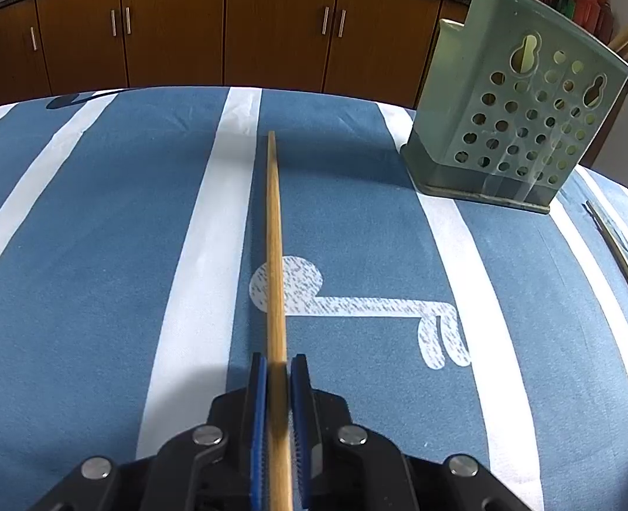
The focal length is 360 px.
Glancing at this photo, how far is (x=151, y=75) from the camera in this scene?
117.4 cm

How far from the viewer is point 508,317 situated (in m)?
0.169

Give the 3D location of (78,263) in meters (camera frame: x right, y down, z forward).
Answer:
(-0.113, 0.002, 0.146)

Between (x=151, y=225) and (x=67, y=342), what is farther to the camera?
(x=151, y=225)

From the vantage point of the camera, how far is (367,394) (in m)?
0.130

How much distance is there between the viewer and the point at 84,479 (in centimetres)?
5.0

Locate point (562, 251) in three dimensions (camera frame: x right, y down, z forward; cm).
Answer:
(18.6, -0.6, 22.2)

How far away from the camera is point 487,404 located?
134 mm

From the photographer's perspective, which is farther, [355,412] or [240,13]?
[240,13]

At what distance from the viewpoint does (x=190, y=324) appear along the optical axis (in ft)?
0.450

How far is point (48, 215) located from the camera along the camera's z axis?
0.538ft

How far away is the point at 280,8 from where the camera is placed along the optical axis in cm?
105.0

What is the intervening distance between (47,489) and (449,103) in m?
0.269

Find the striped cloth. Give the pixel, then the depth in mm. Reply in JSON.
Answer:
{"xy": [45, 307], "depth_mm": 127}

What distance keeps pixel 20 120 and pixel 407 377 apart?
37.1 centimetres

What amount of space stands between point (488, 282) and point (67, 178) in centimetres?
26.2

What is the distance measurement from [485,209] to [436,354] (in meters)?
0.133
